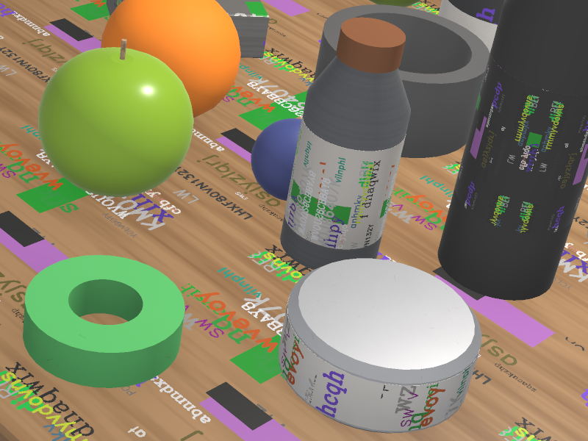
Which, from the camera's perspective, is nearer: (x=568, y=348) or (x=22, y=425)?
(x=22, y=425)

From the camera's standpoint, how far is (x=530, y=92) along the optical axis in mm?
601

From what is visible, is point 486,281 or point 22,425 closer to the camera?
point 22,425

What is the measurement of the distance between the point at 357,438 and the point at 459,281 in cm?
13.3

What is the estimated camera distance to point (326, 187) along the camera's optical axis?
630mm

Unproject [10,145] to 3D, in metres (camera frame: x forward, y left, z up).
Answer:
(0.707, 0.149, 0.040)

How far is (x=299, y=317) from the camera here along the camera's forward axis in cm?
56.6

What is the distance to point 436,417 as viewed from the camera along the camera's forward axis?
0.56 meters

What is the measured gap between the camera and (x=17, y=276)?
61.4 cm

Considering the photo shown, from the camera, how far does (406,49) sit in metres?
0.82

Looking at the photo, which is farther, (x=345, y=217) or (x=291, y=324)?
(x=345, y=217)

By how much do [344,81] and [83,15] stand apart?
291 millimetres

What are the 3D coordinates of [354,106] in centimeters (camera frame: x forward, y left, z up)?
(60.9, -2.7, 5.2)

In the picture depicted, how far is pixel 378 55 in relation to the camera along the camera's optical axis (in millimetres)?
601

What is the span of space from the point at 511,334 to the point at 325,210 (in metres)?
0.11

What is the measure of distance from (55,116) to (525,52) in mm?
224

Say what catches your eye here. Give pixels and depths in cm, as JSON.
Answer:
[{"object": "bottle", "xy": [348, 148], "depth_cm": 61.7}]

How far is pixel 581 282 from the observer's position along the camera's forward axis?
2.243 feet
